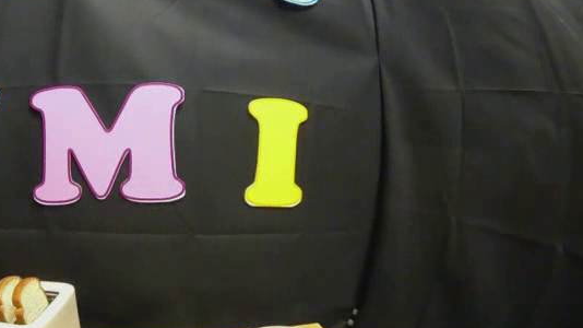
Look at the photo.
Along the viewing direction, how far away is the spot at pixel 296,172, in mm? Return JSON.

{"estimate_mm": 943}

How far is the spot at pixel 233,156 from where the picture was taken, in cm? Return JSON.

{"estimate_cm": 85.4}

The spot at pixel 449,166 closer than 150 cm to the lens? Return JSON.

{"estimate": true}

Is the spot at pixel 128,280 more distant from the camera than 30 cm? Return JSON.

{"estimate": true}

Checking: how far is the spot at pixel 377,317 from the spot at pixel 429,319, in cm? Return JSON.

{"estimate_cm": 18.6}

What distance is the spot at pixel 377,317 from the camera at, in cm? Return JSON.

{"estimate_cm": 99.2}

